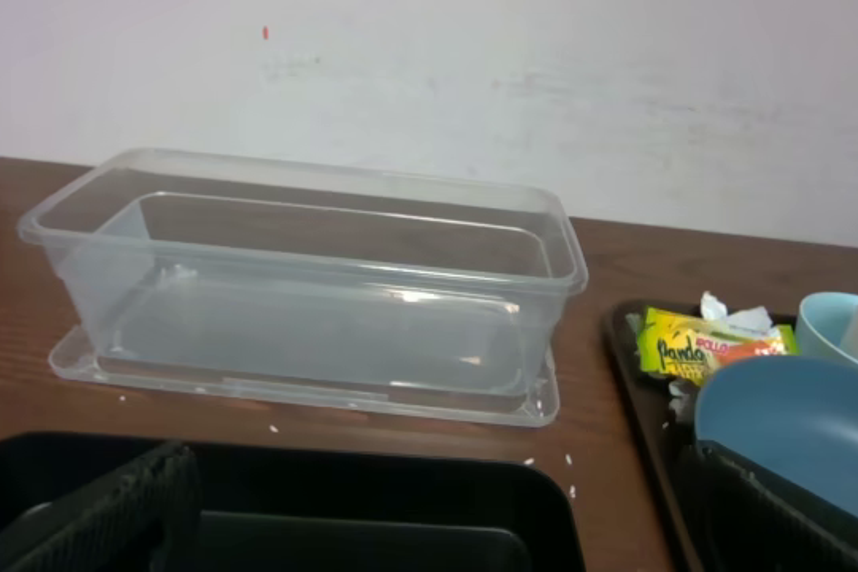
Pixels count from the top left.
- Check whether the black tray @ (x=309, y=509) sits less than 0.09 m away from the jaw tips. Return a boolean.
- false
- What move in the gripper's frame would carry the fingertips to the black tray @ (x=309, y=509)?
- left: 0.063 m; down: 0.139 m; forward: 0.110 m
